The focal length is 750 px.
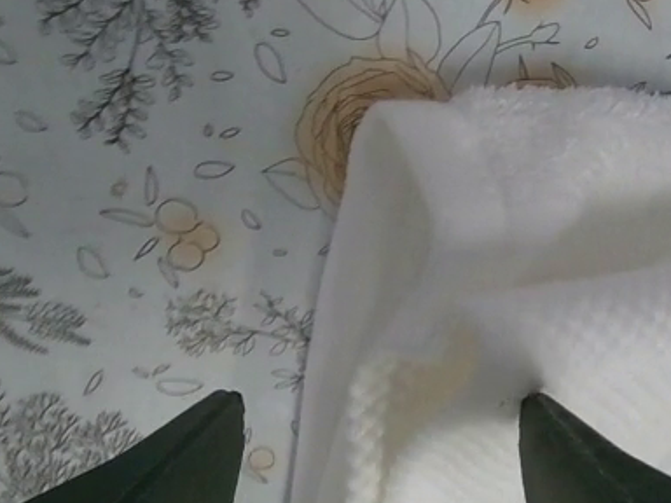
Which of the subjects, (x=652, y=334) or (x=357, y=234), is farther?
(x=357, y=234)

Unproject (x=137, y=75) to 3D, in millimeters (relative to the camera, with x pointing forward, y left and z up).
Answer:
(171, 43, 38)

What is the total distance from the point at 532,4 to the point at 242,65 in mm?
71

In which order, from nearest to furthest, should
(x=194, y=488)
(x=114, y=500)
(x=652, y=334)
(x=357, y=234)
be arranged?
(x=114, y=500) < (x=194, y=488) < (x=652, y=334) < (x=357, y=234)

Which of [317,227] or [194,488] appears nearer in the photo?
[194,488]

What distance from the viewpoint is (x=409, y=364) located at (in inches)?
6.17

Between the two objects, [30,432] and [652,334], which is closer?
[652,334]

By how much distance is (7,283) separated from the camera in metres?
0.179

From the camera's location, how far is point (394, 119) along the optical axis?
16.8cm

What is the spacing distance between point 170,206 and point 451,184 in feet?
0.218

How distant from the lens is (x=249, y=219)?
18.5 cm

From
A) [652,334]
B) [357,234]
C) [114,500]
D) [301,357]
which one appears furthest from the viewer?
[301,357]

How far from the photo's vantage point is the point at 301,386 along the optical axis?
20.2 cm

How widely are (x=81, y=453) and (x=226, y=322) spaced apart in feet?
0.170

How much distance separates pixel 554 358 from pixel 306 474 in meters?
0.080

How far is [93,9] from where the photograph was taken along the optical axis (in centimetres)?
16.5

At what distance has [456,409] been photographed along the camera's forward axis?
0.524 ft

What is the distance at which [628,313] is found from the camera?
0.158 meters

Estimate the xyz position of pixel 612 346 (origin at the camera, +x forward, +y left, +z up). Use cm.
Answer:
(15.6, -6.0, -2.0)

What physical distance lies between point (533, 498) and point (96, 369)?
11.3cm

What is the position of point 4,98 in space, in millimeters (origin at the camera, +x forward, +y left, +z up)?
(167, 70, 32)

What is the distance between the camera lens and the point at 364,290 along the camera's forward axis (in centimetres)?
17.6
